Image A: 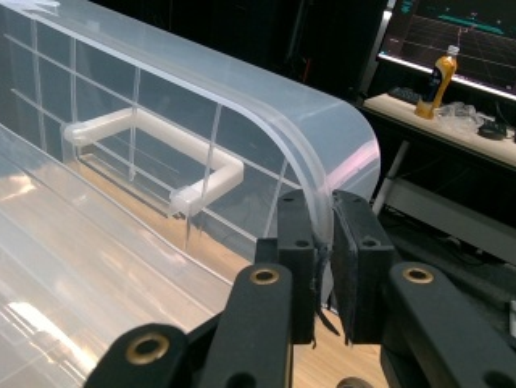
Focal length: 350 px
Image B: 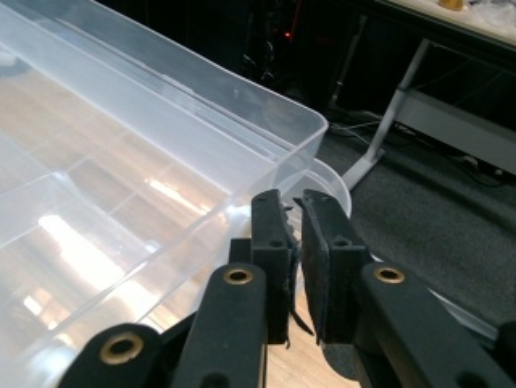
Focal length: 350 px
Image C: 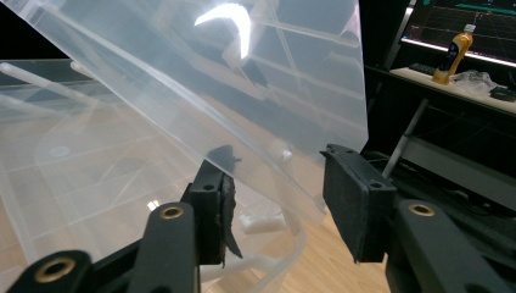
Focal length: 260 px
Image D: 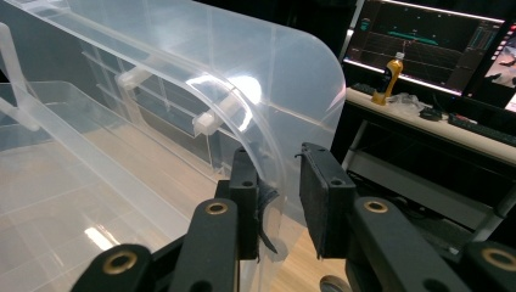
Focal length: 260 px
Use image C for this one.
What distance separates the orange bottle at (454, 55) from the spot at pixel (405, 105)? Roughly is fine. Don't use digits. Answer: seventy-two centimetres
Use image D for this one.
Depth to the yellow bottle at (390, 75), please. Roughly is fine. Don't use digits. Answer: one hundred twelve centimetres
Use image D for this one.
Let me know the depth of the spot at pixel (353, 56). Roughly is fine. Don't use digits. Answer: one hundred forty-six centimetres
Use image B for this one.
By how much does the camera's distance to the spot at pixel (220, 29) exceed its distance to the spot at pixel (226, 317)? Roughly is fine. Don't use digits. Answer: one hundred thirty-six centimetres
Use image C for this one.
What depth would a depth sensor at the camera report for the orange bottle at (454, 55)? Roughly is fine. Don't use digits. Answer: one hundred three centimetres
